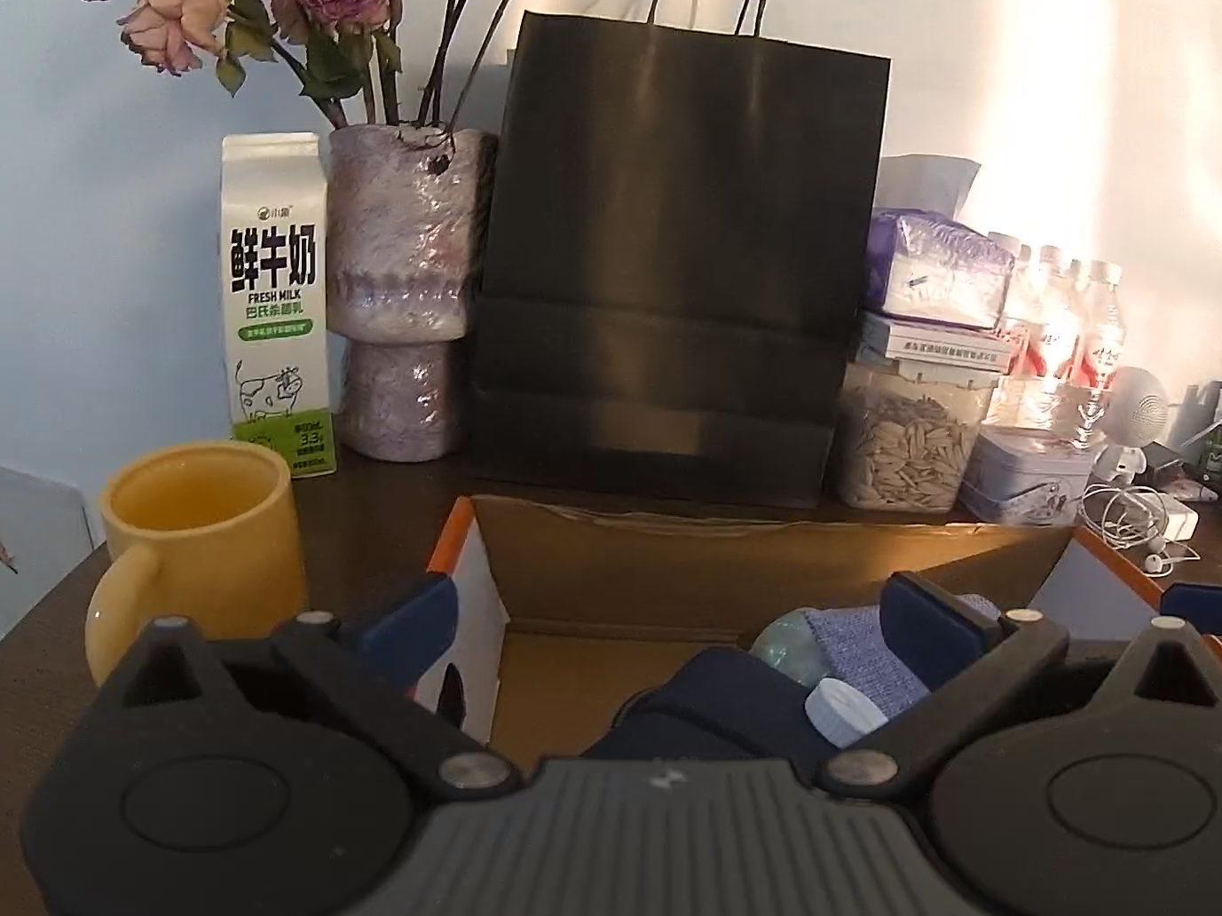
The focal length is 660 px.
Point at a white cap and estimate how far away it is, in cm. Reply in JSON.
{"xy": [842, 709], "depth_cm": 18.5}
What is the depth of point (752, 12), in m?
0.474
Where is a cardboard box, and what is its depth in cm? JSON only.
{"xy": [763, 532], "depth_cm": 29.7}
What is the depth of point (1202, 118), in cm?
50.8
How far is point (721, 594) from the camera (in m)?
0.305
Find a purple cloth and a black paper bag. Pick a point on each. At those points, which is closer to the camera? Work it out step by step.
Purple cloth: at (861, 646), depth ≈ 22.4 cm
Black paper bag: at (674, 248), depth ≈ 43.1 cm
Depths: 22.4 < 43.1
Closer: purple cloth
